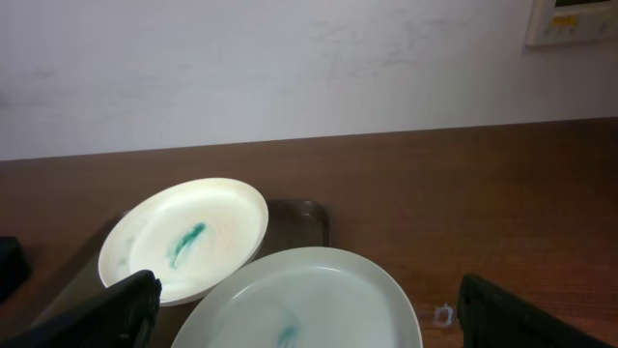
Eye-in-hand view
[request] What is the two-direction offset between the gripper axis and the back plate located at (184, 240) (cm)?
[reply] Left: 14.5cm, down: 15.4cm
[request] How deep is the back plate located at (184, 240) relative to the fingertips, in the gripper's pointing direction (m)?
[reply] Roughly 0.230m
